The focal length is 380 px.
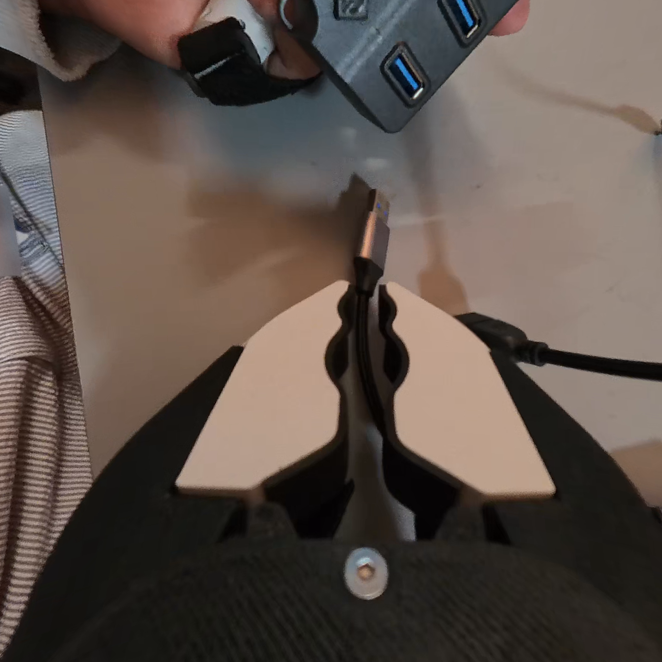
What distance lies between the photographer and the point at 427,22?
4.02 inches

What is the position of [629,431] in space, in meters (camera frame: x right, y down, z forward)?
(0.122, 0.041, 0.147)

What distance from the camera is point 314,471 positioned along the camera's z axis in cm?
7.1

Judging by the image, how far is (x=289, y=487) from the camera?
0.228 feet

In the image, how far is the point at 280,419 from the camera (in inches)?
3.13

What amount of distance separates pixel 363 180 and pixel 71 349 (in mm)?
191

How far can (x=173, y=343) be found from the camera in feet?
0.493

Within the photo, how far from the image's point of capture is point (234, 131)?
6.66 inches

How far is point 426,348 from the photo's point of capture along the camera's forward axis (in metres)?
0.096

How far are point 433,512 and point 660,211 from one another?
0.634ft

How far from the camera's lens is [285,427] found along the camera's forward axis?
7.8 cm

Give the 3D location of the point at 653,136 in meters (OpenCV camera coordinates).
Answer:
(0.167, -0.100, 0.176)

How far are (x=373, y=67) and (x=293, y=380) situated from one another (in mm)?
92

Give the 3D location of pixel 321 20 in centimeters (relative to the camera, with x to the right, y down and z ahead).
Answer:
(-0.2, -8.3, 9.8)

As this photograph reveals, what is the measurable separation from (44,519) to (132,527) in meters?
0.187

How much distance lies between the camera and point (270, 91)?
149 millimetres

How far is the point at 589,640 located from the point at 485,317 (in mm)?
120

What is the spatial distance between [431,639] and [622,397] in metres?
0.151

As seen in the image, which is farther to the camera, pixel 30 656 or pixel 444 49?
pixel 444 49
